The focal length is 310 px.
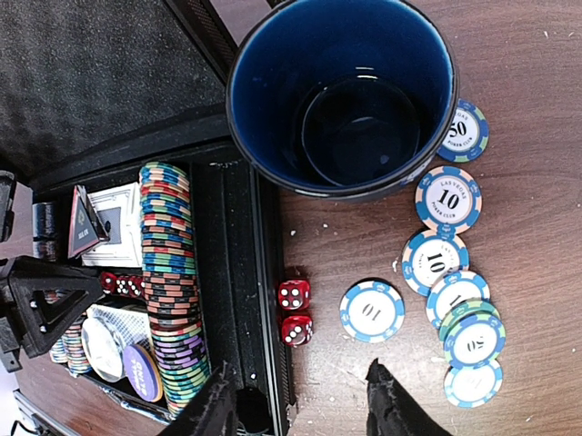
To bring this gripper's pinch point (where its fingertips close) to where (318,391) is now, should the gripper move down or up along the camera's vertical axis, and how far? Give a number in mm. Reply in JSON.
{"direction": "down", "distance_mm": 68}

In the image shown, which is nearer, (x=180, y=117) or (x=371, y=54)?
(x=371, y=54)

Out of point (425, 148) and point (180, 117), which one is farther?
point (180, 117)

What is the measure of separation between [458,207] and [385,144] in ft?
0.185

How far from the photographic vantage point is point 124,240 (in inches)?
8.11

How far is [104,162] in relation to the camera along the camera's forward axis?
209 mm

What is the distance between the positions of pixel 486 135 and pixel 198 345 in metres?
0.226

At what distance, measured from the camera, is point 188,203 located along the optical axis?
194mm

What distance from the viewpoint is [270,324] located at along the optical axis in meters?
0.168

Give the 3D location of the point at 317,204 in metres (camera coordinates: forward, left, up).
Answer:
(0.192, -0.014, 0.007)

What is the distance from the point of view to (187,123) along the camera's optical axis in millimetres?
176

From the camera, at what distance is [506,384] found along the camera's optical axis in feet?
0.488

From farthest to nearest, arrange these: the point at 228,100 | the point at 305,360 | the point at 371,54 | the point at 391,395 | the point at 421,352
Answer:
the point at 305,360 > the point at 421,352 > the point at 371,54 > the point at 228,100 > the point at 391,395

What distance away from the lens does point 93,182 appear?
0.220 metres

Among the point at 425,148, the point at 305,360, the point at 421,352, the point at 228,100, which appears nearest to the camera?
the point at 425,148

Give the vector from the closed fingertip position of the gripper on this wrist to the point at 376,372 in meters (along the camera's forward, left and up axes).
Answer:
(-0.010, -0.023, 0.007)

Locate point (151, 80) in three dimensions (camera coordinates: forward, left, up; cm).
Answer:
(15.5, 8.4, 7.9)

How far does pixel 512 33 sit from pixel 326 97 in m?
0.142

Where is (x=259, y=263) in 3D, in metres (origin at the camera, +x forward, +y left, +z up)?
(0.168, 0.020, -0.026)

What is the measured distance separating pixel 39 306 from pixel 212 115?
0.638 ft

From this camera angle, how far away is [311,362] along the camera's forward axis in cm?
19.2

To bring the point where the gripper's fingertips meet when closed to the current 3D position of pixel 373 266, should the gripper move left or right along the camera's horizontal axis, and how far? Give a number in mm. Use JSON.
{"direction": "right", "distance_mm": 45}

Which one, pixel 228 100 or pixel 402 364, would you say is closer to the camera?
pixel 228 100

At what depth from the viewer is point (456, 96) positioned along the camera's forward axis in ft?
0.292

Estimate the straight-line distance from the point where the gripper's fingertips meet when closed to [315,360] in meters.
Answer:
0.109

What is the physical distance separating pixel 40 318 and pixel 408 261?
0.264 metres

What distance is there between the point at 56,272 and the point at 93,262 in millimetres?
39
